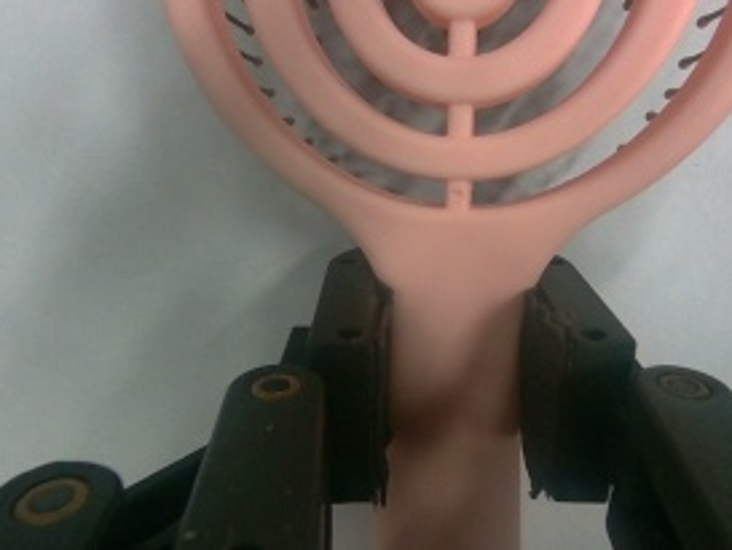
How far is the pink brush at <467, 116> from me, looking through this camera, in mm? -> It's roughly 67 mm from the lens.
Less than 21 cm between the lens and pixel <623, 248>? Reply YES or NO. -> YES
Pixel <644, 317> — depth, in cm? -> I'd say 10.5 cm.
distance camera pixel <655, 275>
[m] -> Roughly 0.104 m.
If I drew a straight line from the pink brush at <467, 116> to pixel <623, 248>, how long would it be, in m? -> About 0.052 m, straight-line.
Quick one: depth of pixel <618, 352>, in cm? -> Depth: 6.5 cm.
